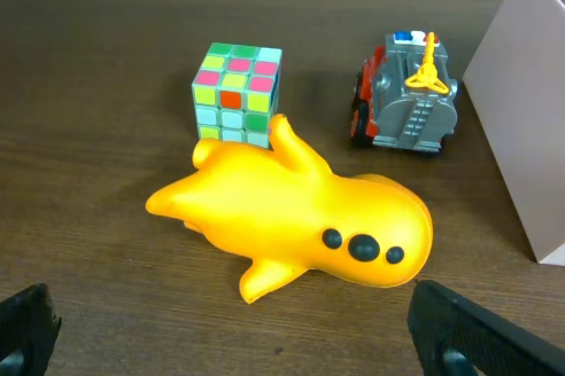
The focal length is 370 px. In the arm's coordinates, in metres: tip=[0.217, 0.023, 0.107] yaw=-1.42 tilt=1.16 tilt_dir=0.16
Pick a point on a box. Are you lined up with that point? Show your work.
Box: pixel (546, 124)
Where the gripper would land, going straight down: below the picture
Offset right in the picture: about 0.187 m
Offset up in the picture: about 0.131 m
Picture right, in the arm's axes = (cos(yaw), sin(yaw)) = (cos(-1.42), sin(-1.42)) = (0.150, -0.989)
Picture up, in the arm's axes = (-sin(yaw), cos(yaw)) = (0.989, 0.150)
Move = offset right * picture right + offset up * picture up = 0.187 * (0.150, -0.989) + 0.131 * (0.989, 0.150) = (0.158, -0.165) m
Target = tip + move = (0.217, 0.023) + (0.158, -0.165) = (0.375, -0.142) m
Length of the move = sqrt(0.158^2 + (-0.165)^2) = 0.228 m
Lined up (within 0.02 m)? 0.228 >= 0.02, so no
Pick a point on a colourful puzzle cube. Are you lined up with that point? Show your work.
Colourful puzzle cube: pixel (235, 93)
Where the gripper would land, going straight down: below the picture
Offset right in the picture: about -0.002 m
Offset up in the picture: about 0.168 m
Picture right, in the arm's axes = (cos(yaw), sin(yaw)) = (cos(-1.42), sin(-1.42)) = (0.150, -0.989)
Picture up, in the arm's axes = (-sin(yaw), cos(yaw)) = (0.989, 0.150)
Move = offset right * picture right + offset up * picture up = -0.002 * (0.150, -0.989) + 0.168 * (0.989, 0.150) = (0.166, 0.027) m
Target = tip + move = (0.217, 0.023) + (0.166, 0.027) = (0.383, 0.050) m
Length of the move = sqrt(0.166^2 + 0.027^2) = 0.168 m
Lined up (within 0.02 m)? 0.168 >= 0.02, so no
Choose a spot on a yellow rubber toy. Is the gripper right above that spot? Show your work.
Yellow rubber toy: pixel (293, 221)
Where the gripper would land, going straight down: below the picture
Offset right in the picture: about 0.027 m
Offset up in the picture: about 0.067 m
Picture right, in the arm's axes = (cos(yaw), sin(yaw)) = (cos(-1.42), sin(-1.42)) = (0.150, -0.989)
Picture up, in the arm's axes = (-sin(yaw), cos(yaw)) = (0.989, 0.150)
Move = offset right * picture right + offset up * picture up = 0.027 * (0.150, -0.989) + 0.067 * (0.989, 0.150) = (0.070, -0.017) m
Target = tip + move = (0.217, 0.023) + (0.070, -0.017) = (0.287, 0.006) m
Length of the move = sqrt(0.070^2 + (-0.017)^2) = 0.072 m
Lined up (within 0.02 m)? 0.072 >= 0.02, so no
